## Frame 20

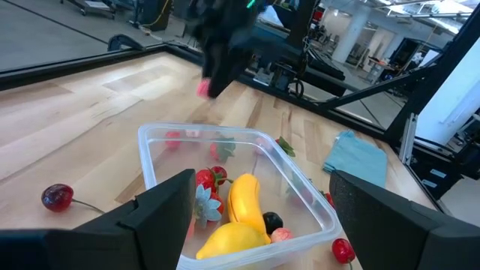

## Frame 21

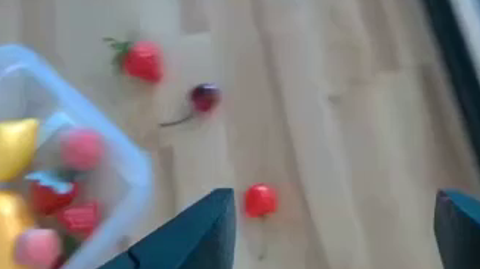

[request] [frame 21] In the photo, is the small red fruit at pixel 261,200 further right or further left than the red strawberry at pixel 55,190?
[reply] right
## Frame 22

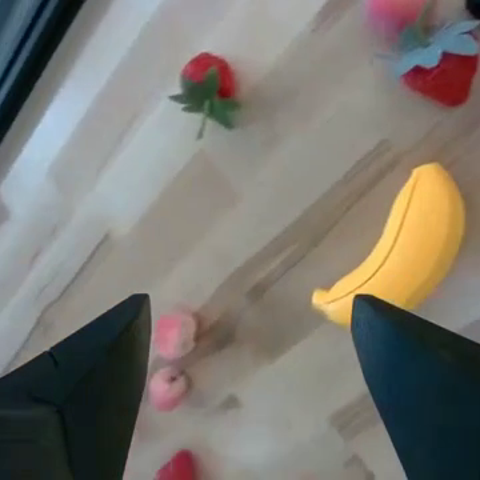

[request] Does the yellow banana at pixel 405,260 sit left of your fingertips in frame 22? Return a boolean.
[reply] False
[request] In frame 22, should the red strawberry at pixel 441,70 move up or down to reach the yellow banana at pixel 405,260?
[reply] down
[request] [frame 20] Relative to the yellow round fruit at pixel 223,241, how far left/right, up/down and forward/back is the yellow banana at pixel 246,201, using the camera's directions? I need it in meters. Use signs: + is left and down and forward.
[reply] -0.02, -0.02, 0.05
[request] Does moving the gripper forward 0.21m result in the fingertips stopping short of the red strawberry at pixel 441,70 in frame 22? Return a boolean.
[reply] False
